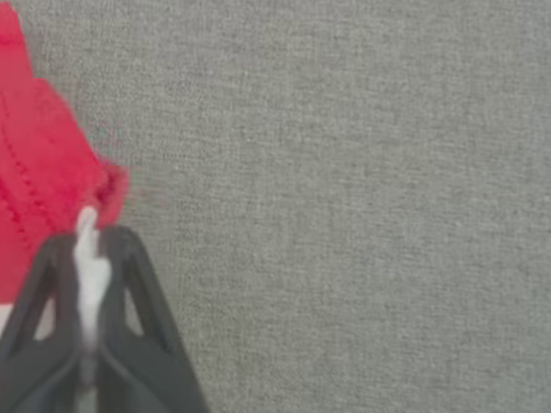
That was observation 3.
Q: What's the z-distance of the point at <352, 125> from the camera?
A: ~22.7cm.
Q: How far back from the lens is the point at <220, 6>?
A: ~22.4cm.
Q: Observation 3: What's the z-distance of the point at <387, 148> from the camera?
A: ~22.8cm.
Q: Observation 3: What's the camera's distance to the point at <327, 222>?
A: ~21.5cm.
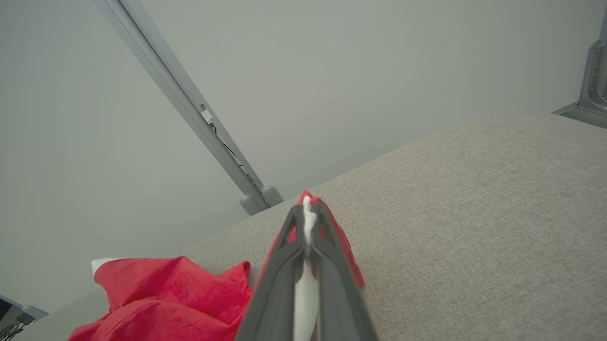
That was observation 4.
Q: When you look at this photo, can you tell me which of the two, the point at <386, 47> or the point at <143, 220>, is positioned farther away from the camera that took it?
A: The point at <143, 220>.
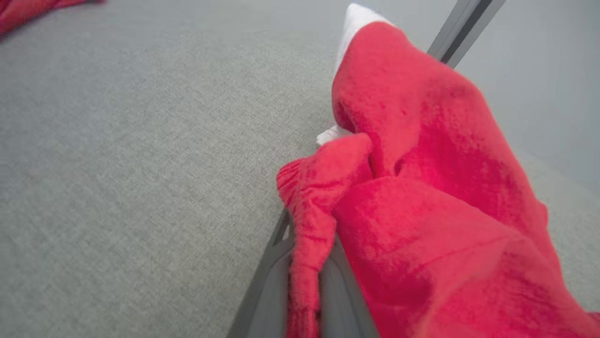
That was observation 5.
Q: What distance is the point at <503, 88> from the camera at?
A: ~44.1cm.
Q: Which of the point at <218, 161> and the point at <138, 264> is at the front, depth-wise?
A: The point at <138, 264>.
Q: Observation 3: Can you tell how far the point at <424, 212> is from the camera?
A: ~22.6cm.
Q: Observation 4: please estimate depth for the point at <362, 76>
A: ~53.8cm.
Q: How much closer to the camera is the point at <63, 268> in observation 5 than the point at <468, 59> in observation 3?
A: 14.1cm.
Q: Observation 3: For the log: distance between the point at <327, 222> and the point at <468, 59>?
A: ~7.9cm.
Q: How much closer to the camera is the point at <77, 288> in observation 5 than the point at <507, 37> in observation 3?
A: 15.1cm.
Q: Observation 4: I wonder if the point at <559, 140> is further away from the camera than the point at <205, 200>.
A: No.
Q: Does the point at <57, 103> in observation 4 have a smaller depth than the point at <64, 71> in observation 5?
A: No.
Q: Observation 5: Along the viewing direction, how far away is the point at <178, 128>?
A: ~15.5cm.
